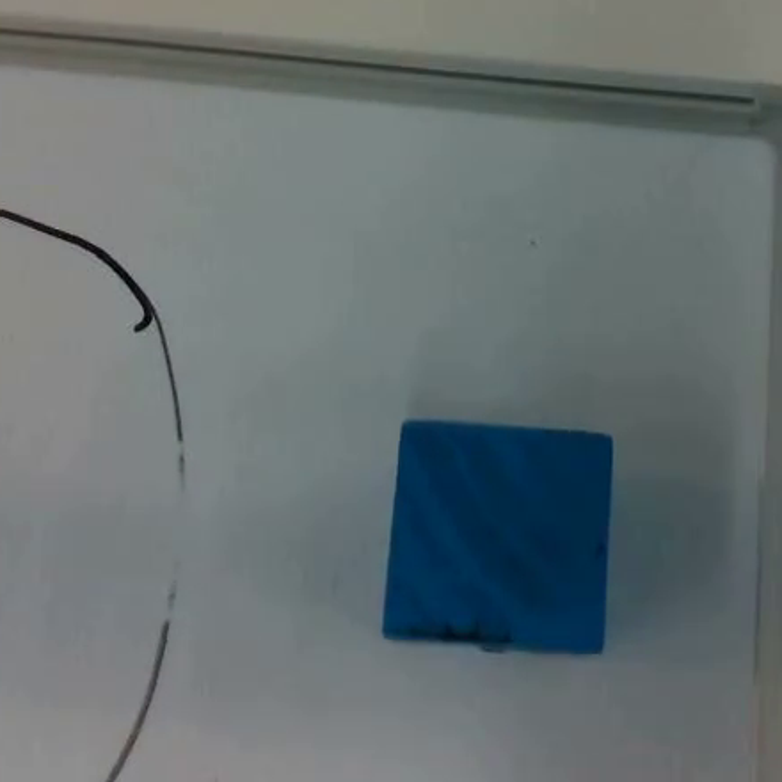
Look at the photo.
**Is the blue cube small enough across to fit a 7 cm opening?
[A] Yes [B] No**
[A] Yes

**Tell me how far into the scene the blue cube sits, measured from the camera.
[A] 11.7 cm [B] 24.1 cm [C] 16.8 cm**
[B] 24.1 cm

